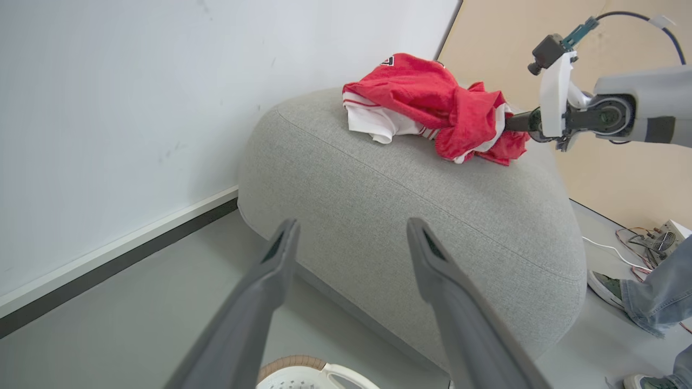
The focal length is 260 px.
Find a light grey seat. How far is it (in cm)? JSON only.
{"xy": [330, 179], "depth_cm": 37.3}
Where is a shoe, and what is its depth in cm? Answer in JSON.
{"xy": [604, 284], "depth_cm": 79.9}
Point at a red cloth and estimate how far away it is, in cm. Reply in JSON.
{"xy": [409, 84], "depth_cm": 36.3}
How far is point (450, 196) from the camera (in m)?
0.342
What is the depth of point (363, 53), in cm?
78.2
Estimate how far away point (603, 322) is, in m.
0.735
